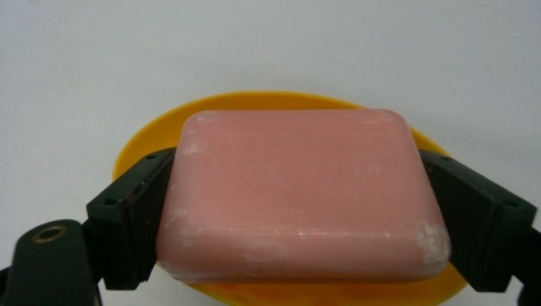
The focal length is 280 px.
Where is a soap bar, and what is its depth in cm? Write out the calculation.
Location: (301, 204)
Endpoints: (166, 196), (434, 195)
Size in the image = sqrt((434 - 166)^2 + (196 - 195)^2) = 268 px
Actual size ≈ 7.1 cm
Distance = focal length * actual size / size in the image = 280 * 7.1 / 268 = 7.4 cm
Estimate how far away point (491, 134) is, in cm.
15.8
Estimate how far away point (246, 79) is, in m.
0.18
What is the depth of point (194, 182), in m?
0.08
